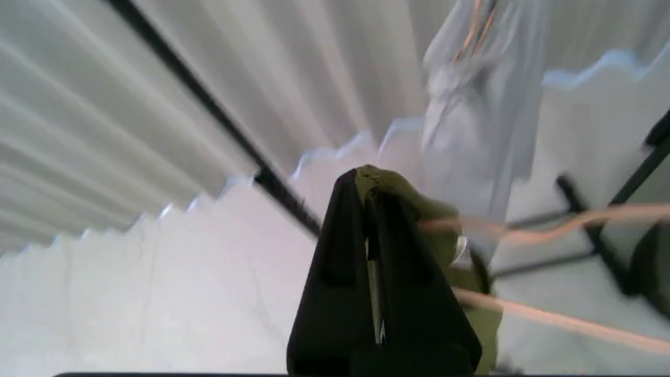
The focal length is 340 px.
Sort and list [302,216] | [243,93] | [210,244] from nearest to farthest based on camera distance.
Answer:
[302,216] < [243,93] < [210,244]

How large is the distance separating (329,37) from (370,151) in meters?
0.549

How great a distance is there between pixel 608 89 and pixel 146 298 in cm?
202.4

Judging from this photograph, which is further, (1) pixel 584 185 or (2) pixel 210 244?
(2) pixel 210 244

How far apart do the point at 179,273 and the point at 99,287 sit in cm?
44.6

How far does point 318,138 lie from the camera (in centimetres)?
141.6

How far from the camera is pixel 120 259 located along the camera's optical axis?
1614 millimetres

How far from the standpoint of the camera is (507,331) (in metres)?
0.990

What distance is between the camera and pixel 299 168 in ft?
5.029

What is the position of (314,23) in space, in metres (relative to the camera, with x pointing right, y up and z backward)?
(-0.049, 0.488, -0.984)

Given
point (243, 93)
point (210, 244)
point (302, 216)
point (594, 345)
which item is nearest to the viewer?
point (302, 216)

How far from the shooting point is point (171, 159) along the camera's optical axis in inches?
52.83

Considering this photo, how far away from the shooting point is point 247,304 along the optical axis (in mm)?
1290

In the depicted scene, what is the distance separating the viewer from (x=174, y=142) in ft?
4.196

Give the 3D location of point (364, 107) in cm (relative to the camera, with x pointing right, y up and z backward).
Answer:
(12.6, 31.4, -127.9)

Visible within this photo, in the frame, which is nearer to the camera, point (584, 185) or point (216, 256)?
point (584, 185)

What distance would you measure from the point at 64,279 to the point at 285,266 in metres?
1.209

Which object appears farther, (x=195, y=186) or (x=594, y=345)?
(x=195, y=186)

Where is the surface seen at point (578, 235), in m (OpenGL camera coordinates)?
(0.772, -0.139, -1.046)

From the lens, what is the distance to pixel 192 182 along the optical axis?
58.07 inches

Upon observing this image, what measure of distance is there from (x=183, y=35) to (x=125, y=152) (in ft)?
1.832

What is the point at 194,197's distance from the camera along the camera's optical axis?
5.148ft

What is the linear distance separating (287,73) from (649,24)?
47.87 inches
